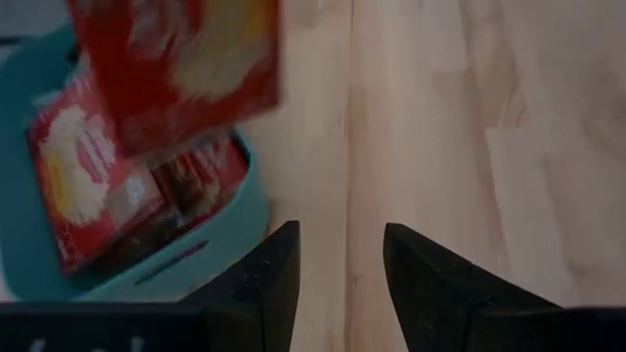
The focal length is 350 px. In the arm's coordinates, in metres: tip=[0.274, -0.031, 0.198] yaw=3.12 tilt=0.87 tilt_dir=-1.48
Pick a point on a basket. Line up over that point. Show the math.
Basket: pixel (9, 101)
Where the gripper would land: (361, 323)
Error right in the picture ≈ -0.297 m
Error up in the picture ≈ 0.176 m
Picture right, in the arm's axes = (cos(yaw), sin(yaw)) = (cos(3.12), sin(3.12)) = (-1.000, 0.022)
Picture up, in the arm's axes = (-sin(yaw), cos(yaw)) = (-0.022, -1.000)
Move = error right * picture right + error up * picture up = -0.297 * (-1.000, 0.022) + 0.176 * (-0.022, -1.000) = (0.293, -0.183) m
Target = tip + move = (0.274, -0.031) + (0.293, -0.183) = (0.567, -0.214) m
Distance to move = sqrt(0.293^2 + (-0.183)^2) = 0.345 m
Lined up before moving (within 0.02 m)? 0.345 >= 0.02, so no
